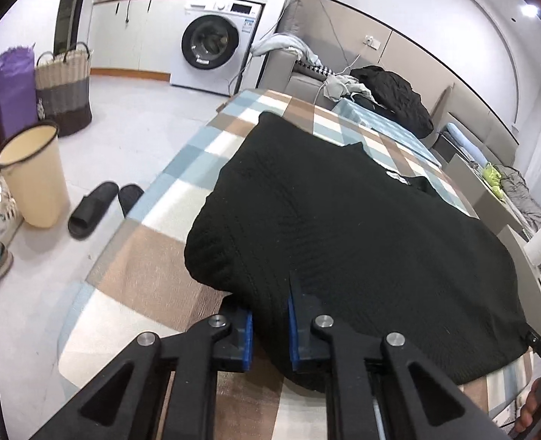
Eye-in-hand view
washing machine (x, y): <213, 46>
